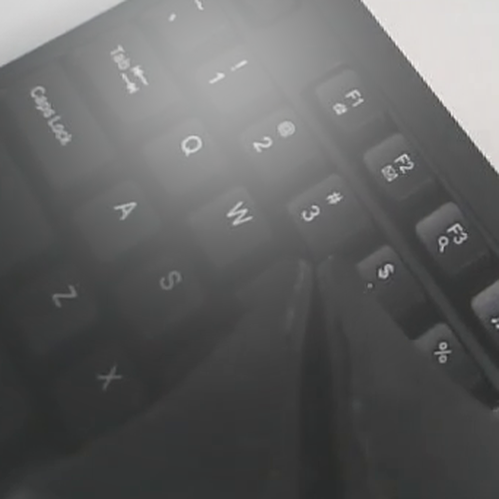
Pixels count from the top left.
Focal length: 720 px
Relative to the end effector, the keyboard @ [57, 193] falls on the left.
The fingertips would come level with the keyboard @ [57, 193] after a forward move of 4.0 cm.
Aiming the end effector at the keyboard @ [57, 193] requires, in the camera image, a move up.
